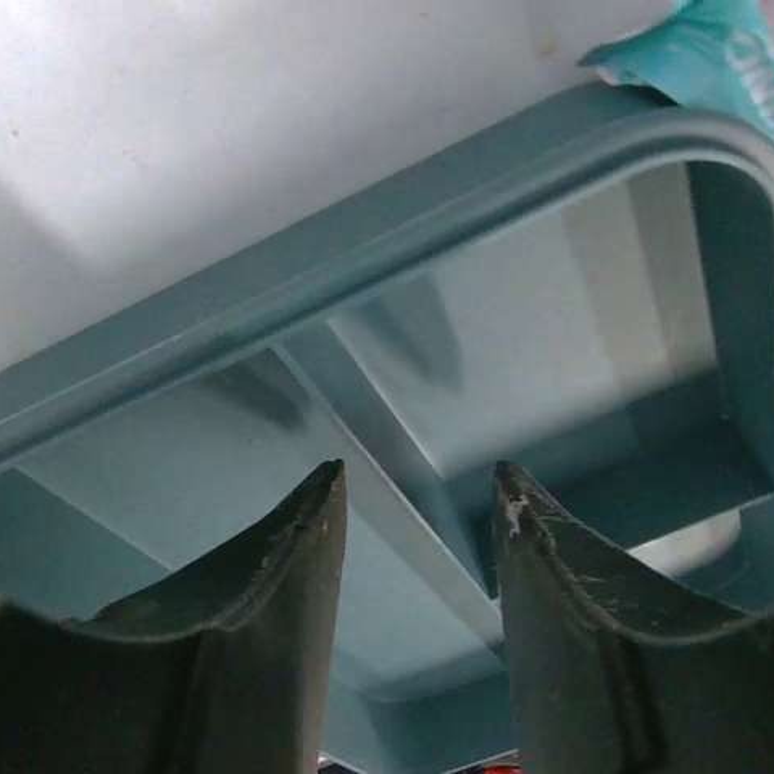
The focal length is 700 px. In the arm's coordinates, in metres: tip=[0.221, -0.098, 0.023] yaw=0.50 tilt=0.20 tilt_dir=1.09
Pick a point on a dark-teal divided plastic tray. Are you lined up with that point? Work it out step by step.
Dark-teal divided plastic tray: at (382, 242)
Where the gripper would land: (406, 430)
Error right in the image ≈ -0.007 m
Error up in the image ≈ 0.065 m
Image right, in the arm's axes = (cos(yaw), sin(yaw)) = (cos(0.50), sin(0.50)) = (0.878, 0.479)
Image up, in the arm's axes = (-sin(yaw), cos(yaw)) = (-0.479, 0.878)
Move = error right · image right + error up · image up = -0.007 · (0.878, 0.479) + 0.065 · (-0.479, 0.878) = (-0.037, 0.054) m
Goal = tip + move = (0.221, -0.098) + (-0.037, 0.054) = (0.184, -0.044) m
Length of the move = √((-0.037)² + 0.054²) = 0.065 m
Lined up (within 0.02 m)? 0.065 ≥ 0.02, so no
